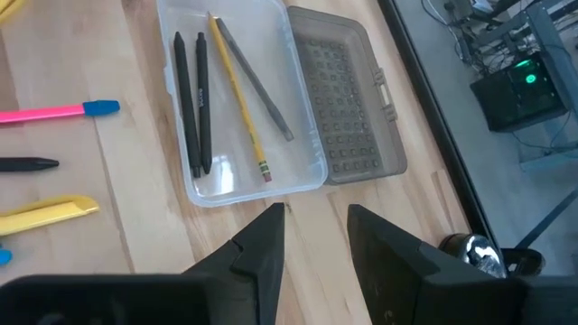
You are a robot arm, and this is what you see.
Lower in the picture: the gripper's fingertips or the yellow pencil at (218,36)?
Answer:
the gripper's fingertips
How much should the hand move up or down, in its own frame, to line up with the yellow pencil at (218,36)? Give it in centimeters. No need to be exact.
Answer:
7 centimeters up
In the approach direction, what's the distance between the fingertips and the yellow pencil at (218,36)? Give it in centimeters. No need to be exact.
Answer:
23 centimeters
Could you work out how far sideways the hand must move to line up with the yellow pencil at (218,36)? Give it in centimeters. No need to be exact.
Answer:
9 centimeters left
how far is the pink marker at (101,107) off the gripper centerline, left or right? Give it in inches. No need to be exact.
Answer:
6 inches left
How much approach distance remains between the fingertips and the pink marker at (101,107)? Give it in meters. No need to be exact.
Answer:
0.14 meters
